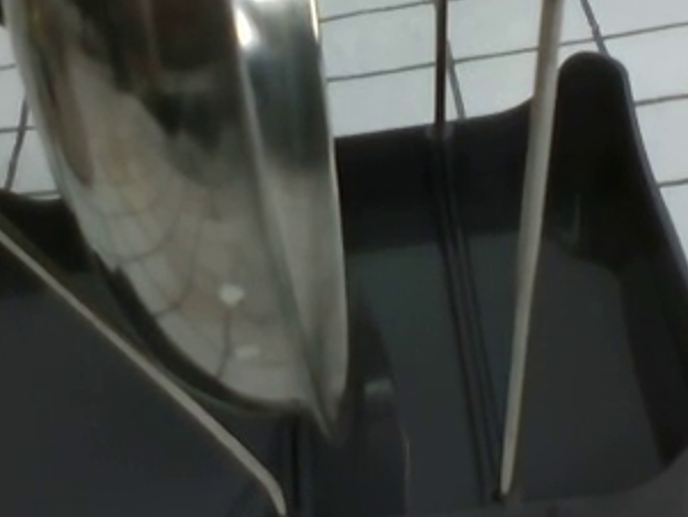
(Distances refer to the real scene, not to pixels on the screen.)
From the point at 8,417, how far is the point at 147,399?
3.8cm

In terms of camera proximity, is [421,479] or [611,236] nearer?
[421,479]

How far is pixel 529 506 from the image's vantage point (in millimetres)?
303

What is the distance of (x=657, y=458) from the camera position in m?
0.338

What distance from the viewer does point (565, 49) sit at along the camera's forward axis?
47.6 cm

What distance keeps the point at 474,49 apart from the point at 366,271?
0.118m

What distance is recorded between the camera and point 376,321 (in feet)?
1.259

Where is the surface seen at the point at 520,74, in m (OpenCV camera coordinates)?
(0.059, -0.062, 0.468)

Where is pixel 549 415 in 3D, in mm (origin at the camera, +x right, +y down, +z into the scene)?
(52, 40, 352)

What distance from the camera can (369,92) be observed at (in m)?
0.470

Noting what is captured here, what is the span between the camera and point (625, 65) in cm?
46.4

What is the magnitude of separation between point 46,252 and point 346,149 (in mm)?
96

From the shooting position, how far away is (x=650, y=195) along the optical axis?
1.291 feet

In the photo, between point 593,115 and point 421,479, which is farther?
point 593,115

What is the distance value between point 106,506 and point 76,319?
72mm

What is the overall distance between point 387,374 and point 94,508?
8.4 centimetres

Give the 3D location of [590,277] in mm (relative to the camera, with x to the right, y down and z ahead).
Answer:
(69, 5, 389)

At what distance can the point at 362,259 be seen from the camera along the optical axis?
40.4cm

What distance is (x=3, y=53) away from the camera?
1.677 ft
